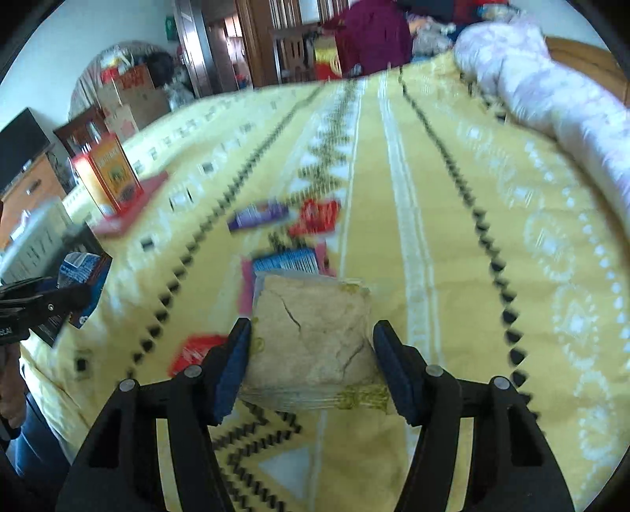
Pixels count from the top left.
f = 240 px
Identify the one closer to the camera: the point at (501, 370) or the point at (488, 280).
point at (501, 370)
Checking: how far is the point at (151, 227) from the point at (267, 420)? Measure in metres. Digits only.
0.316
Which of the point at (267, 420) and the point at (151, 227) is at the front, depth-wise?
point at (267, 420)
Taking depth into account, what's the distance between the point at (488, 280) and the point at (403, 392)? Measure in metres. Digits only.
0.171
